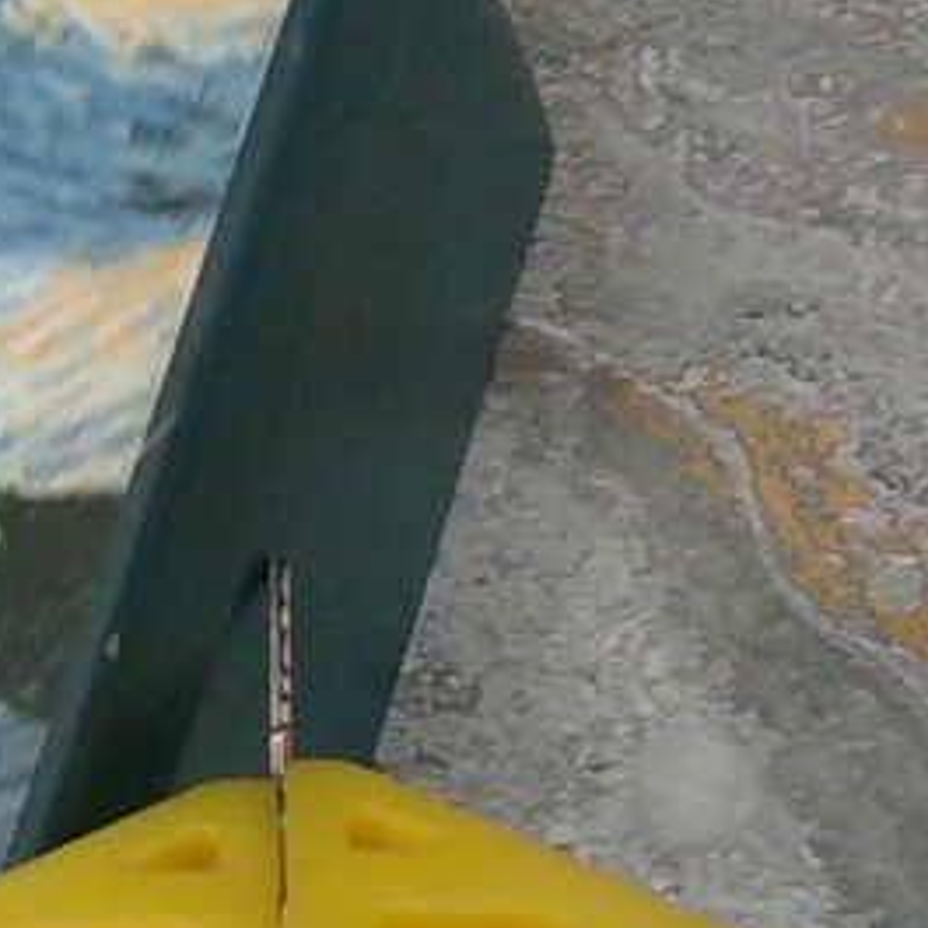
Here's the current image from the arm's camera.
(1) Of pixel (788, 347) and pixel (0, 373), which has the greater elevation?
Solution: pixel (0, 373)
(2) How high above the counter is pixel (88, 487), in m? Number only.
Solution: 0.073
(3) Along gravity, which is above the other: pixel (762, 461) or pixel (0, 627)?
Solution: pixel (0, 627)
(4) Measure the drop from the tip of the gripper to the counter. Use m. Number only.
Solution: 0.060
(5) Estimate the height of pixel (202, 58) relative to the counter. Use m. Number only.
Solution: 0.073
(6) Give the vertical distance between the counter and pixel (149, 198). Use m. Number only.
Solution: 0.073
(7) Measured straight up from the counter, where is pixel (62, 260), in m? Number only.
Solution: 0.073
